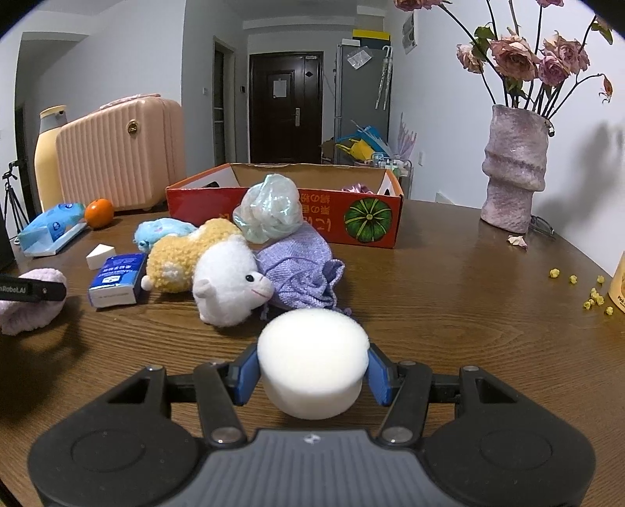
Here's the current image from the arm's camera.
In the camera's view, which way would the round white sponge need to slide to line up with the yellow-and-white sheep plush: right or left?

left

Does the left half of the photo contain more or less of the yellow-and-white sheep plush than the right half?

more

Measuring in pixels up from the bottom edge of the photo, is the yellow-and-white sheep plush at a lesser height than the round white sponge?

no

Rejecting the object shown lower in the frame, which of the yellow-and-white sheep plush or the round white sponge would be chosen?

the yellow-and-white sheep plush

